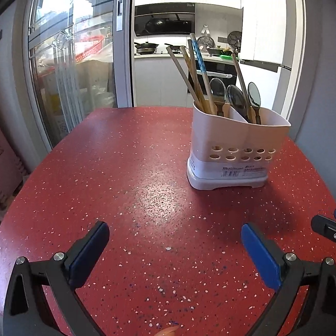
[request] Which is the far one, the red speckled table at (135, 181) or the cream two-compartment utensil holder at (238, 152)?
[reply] The red speckled table.
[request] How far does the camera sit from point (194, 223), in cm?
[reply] About 21.8 cm.
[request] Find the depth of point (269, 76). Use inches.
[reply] About 23.1 in.
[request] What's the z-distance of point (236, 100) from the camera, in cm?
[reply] About 21.3 cm.
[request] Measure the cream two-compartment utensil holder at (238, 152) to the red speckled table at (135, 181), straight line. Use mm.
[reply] About 182 mm.
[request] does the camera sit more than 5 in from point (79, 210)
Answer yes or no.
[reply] Yes.
